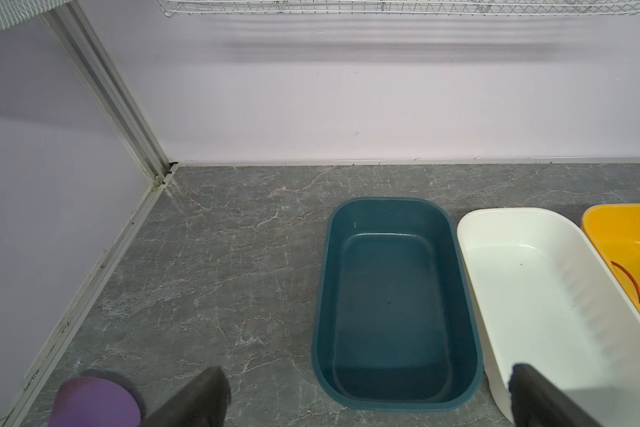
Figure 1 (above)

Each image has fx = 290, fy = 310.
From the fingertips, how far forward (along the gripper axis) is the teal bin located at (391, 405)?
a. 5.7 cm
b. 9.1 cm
b
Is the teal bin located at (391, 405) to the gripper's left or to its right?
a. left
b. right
b
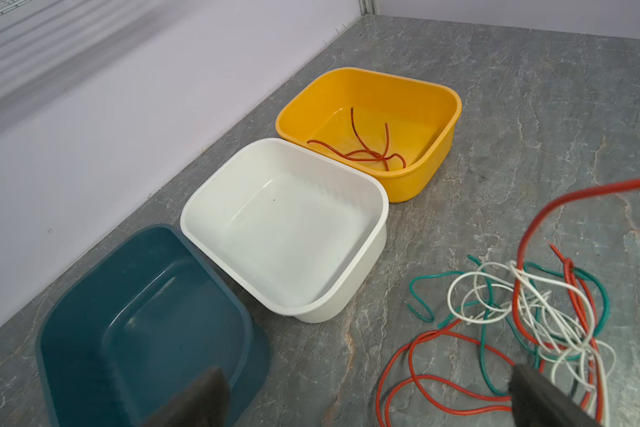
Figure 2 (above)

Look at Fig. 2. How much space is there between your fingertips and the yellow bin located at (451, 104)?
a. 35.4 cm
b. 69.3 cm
a
